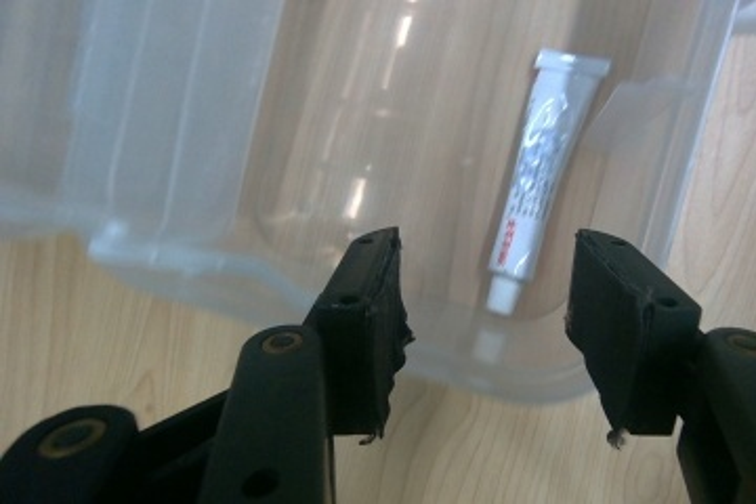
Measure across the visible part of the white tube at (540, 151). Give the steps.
Real size ≈ 12.8 cm
Opposite edges: (487, 298), (575, 57)
Size in the image = √((575 − 487)² + (298 − 57)²) = 257 px
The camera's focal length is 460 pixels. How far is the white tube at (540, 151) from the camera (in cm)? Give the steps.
Depth = focal length × real size / size in the image = 460 × 12.8 / 257 = 22.9 cm
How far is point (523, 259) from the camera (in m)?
0.232
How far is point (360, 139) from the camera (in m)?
0.243
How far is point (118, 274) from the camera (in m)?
0.267
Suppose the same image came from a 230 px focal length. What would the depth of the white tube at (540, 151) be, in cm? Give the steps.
Depth = focal length × real size / size in the image = 230 × 12.8 / 257 = 11.5 cm
